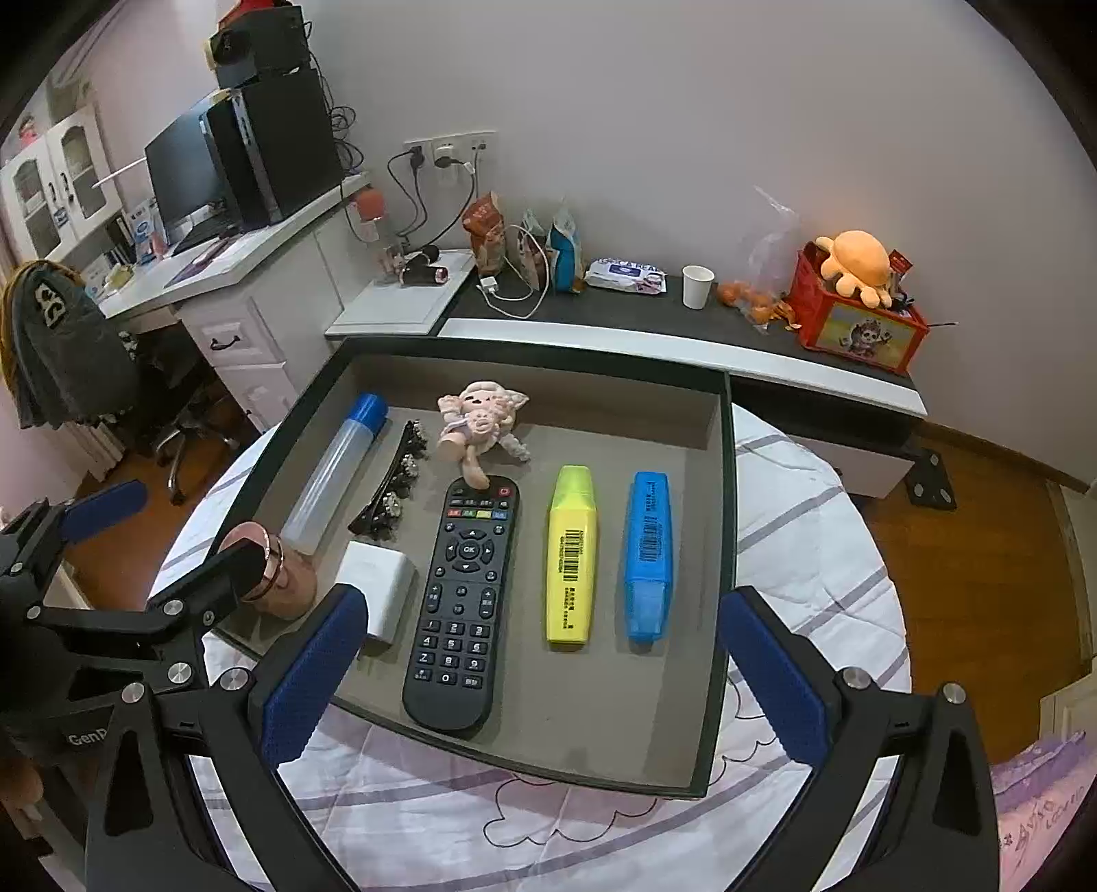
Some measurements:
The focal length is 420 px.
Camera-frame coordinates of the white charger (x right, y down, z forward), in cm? (-8.5, 5.6, 21.2)
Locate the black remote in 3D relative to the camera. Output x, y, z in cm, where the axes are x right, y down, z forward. (-4.4, 9.6, 18.7)
